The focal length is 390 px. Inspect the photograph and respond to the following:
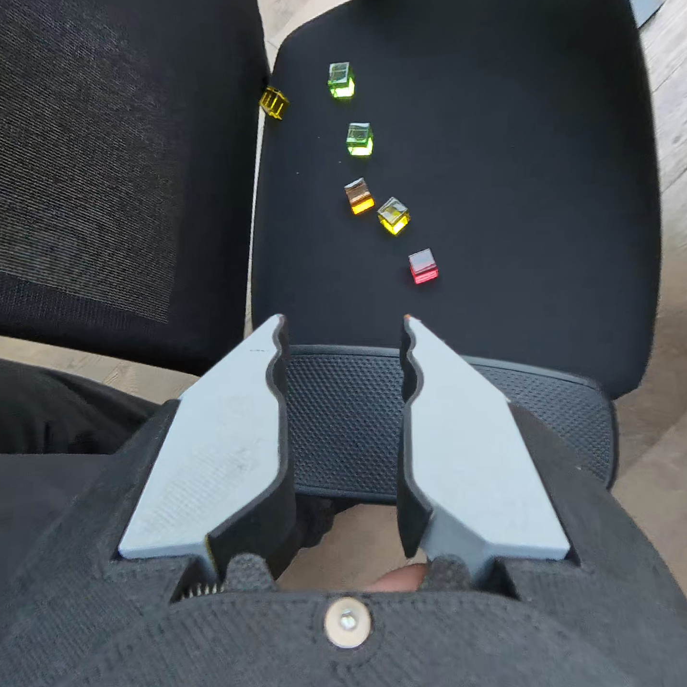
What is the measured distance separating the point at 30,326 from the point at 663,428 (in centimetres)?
100.2

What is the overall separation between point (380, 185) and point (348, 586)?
794 millimetres

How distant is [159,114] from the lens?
300mm

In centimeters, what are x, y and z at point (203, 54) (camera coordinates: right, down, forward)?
(-12.6, -25.8, 35.7)

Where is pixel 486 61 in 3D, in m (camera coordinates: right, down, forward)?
(0.165, -0.325, 0.459)

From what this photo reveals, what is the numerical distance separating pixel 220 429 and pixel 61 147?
0.243m

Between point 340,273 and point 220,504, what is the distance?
41.3cm

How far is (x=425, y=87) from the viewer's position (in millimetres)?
472

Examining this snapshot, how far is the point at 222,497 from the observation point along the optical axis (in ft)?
0.226

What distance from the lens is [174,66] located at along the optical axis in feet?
1.047

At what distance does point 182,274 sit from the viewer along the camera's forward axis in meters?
0.321

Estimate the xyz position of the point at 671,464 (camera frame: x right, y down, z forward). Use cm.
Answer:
(65.1, 24.3, 75.5)

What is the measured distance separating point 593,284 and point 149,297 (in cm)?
41.8

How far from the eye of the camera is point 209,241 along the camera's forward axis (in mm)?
366

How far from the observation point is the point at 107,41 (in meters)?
0.261

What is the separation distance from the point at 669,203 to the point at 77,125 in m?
1.054

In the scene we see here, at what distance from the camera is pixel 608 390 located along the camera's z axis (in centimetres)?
38.1

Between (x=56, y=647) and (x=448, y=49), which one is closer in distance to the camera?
(x=56, y=647)

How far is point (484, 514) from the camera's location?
0.218 feet
